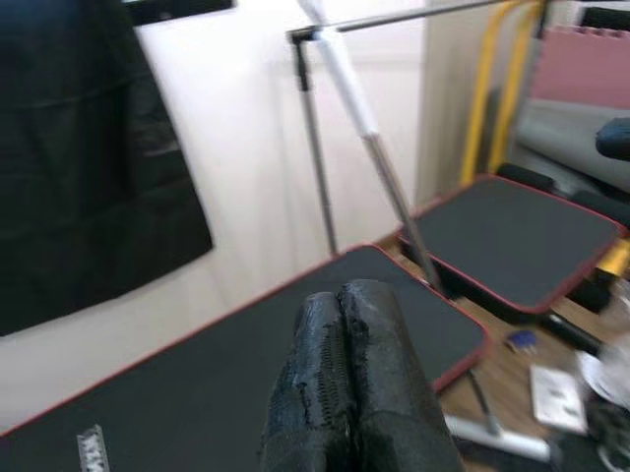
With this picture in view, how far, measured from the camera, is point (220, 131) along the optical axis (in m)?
0.83

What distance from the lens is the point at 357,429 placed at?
6.2 cm

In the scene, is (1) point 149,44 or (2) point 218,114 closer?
(1) point 149,44

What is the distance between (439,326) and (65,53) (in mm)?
665

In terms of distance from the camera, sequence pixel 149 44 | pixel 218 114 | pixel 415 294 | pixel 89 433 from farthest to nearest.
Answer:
pixel 218 114
pixel 149 44
pixel 415 294
pixel 89 433

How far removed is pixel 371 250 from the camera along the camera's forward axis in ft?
2.19

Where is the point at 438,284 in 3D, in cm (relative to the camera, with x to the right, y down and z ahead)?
(17.5, 7.8, 59.2)

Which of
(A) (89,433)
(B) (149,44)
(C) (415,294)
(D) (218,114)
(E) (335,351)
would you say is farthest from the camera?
(D) (218,114)

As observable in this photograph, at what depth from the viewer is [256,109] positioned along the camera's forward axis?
859 millimetres

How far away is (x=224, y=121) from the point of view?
829 millimetres

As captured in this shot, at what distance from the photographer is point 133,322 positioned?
0.90 m

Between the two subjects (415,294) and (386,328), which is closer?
(386,328)

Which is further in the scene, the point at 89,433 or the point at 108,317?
the point at 108,317

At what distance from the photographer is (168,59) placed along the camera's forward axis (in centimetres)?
71.1

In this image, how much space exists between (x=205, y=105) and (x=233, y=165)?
0.473 feet

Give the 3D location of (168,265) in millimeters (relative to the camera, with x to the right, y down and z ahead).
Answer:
(-326, 69, 847)

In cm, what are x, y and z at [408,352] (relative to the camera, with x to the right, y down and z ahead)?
(1.6, 2.2, 7.2)

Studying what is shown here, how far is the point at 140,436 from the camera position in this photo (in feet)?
1.46

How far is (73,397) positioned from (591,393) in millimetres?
1002

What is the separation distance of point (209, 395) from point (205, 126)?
0.54m

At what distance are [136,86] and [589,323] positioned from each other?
1.17 meters

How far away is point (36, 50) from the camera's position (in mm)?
565

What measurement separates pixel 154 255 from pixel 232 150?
27.7cm
